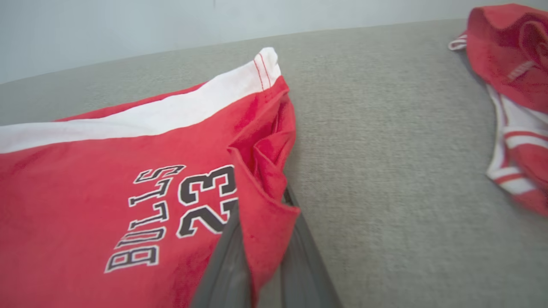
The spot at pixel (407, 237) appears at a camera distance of 4.1 inches.
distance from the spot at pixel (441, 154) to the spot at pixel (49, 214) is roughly 9.9 inches
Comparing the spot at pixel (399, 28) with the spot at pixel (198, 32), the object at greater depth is the spot at pixel (198, 32).
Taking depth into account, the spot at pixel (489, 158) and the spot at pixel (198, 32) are 19.4 inches apart.
